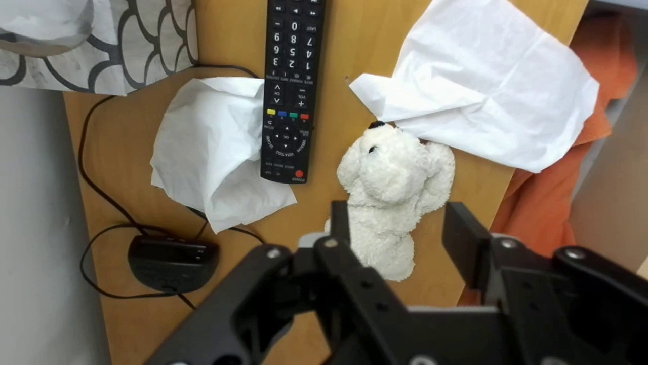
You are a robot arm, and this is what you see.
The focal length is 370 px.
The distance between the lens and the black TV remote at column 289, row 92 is 350 millimetres.
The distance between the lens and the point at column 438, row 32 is 336 millimetres.
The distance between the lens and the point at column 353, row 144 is 375 millimetres.
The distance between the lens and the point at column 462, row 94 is 345 millimetres.
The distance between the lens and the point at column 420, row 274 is 464 millimetres.
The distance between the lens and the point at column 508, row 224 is 620 millimetres.
